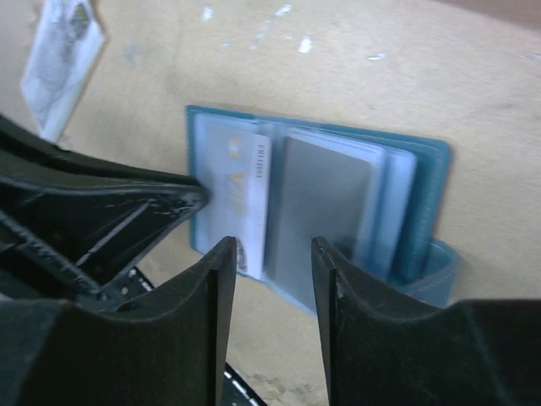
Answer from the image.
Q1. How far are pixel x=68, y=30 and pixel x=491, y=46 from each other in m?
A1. 0.312m

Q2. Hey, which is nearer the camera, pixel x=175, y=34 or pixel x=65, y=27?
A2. pixel x=175, y=34

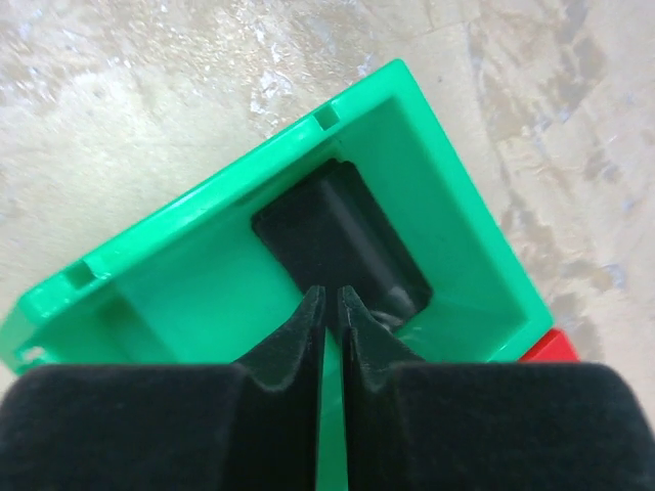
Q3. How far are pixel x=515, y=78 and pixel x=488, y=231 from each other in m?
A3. 0.142m

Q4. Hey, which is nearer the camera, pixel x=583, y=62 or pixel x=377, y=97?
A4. pixel x=377, y=97

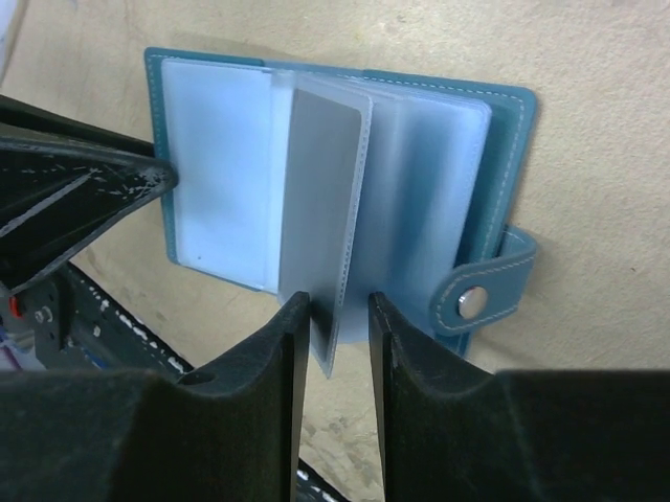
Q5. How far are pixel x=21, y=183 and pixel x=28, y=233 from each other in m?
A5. 0.021m

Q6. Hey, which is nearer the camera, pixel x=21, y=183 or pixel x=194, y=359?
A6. pixel x=21, y=183

